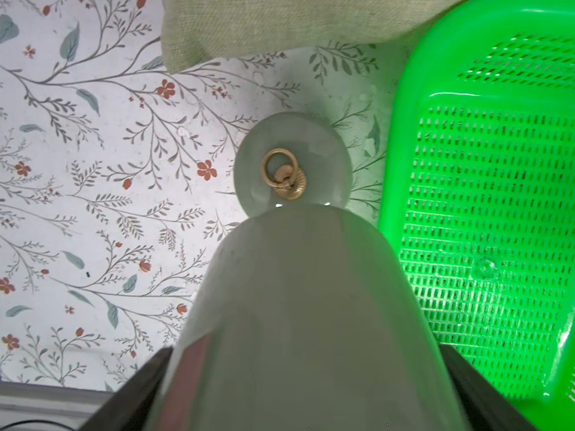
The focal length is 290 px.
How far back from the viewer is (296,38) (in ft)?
0.560

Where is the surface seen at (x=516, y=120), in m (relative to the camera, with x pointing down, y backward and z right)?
(-0.078, -0.230, 0.200)

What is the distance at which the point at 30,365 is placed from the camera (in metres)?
0.365

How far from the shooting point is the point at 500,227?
255mm

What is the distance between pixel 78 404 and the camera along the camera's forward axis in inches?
14.36

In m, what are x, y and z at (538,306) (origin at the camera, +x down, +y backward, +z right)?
(0.085, -0.271, 0.252)

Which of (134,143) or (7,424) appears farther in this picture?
(7,424)

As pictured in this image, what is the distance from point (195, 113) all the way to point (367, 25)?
172mm

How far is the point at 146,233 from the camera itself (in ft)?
1.001

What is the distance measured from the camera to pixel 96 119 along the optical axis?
281mm

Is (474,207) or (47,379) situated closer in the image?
(474,207)

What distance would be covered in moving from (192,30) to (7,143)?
9.65 inches

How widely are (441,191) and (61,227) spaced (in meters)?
0.374

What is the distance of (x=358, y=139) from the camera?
257mm

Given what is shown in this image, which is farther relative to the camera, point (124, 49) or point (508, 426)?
point (124, 49)

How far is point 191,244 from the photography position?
0.993 feet

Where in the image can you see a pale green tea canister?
(312, 322)

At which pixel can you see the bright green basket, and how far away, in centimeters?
[501, 10], 13.7 centimeters
